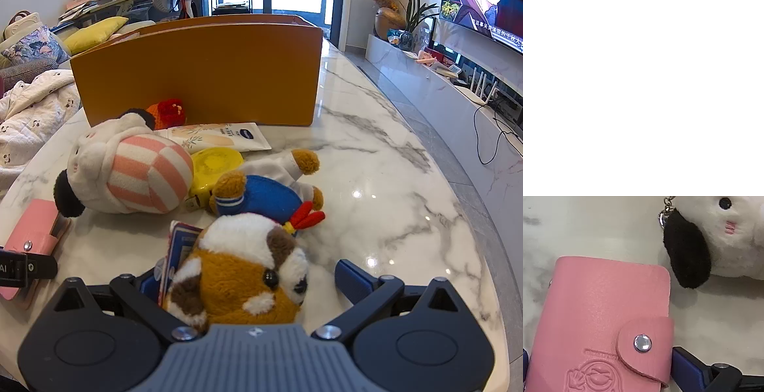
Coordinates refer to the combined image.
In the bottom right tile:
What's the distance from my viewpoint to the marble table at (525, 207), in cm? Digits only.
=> 20.3
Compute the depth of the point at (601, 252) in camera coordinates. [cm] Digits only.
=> 19.2
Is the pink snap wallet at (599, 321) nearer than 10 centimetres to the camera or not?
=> no
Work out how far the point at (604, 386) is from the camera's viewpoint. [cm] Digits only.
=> 12.6
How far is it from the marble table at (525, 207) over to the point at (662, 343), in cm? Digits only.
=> 15.7
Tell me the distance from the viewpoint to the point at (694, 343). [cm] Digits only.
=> 17.1
